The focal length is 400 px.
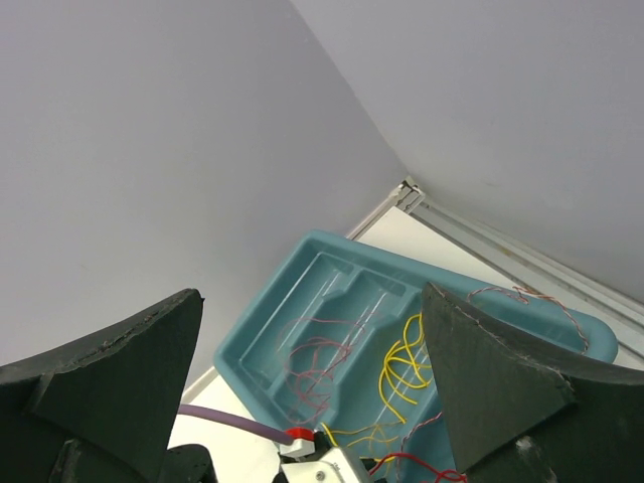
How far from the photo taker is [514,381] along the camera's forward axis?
0.250 feet

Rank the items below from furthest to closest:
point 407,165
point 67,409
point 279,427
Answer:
point 407,165, point 279,427, point 67,409

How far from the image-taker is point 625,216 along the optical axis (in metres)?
0.378

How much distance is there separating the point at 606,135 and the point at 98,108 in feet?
1.984

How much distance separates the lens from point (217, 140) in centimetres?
63.9

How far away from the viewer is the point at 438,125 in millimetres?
540

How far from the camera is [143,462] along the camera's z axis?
0.330ft

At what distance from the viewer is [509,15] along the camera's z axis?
0.305 meters

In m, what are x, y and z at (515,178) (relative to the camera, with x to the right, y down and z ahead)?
(0.236, -0.081, 0.486)

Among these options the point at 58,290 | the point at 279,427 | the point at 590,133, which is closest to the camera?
the point at 590,133

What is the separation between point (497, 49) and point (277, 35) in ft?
1.222

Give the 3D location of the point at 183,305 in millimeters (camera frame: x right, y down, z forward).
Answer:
(-46, 20, 130)

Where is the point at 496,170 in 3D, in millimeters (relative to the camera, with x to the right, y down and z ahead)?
(221, -95, 508)

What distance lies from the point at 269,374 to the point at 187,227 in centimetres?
28.7

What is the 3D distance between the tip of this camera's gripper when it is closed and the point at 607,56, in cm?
27.4

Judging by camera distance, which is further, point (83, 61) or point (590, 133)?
point (83, 61)

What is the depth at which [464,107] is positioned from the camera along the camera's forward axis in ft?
1.486

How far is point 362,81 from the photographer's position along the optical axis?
0.619 m

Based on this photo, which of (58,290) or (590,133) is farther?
(58,290)

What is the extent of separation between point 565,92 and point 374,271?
1.194ft

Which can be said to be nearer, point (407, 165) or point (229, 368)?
point (229, 368)

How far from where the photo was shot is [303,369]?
613mm

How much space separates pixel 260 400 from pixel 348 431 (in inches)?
5.21

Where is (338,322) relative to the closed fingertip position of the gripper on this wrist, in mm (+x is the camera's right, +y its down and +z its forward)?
(28, 105, 487)

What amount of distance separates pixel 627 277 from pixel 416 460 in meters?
0.318

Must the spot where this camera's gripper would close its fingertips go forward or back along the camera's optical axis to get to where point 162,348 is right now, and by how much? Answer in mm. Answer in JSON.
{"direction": "back", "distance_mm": 36}

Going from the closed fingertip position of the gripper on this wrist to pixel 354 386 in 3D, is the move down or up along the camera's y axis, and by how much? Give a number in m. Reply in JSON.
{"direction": "down", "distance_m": 0.169}
